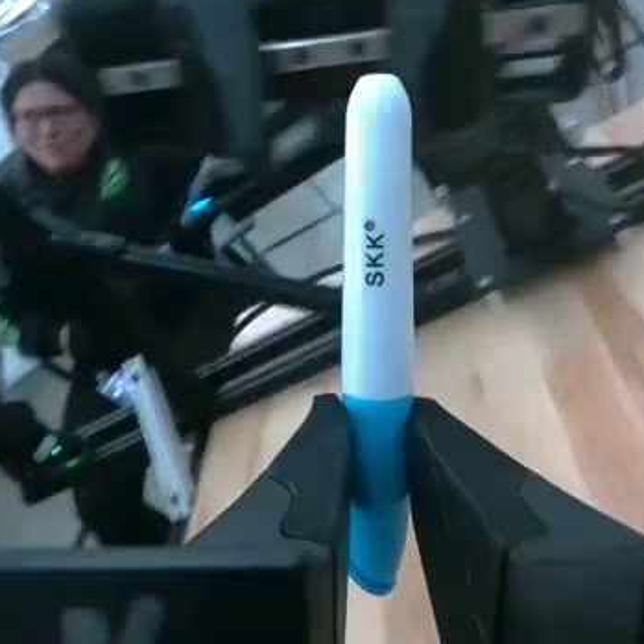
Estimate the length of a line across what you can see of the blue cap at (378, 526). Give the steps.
Physical size ≈ 3.3 cm
Opposite edges: (378, 401), (378, 595)
Size in pixels = 595 − 401 = 194 px
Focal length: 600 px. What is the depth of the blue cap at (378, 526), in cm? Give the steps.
Depth = focal length × physical size / size in pixels = 600 × 3.3 / 194 = 10.2 cm
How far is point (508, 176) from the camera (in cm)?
45.5
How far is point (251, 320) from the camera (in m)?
0.682
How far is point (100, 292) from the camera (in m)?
0.512
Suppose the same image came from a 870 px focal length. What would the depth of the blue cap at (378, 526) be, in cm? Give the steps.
Depth = focal length × physical size / size in pixels = 870 × 3.3 / 194 = 14.8 cm
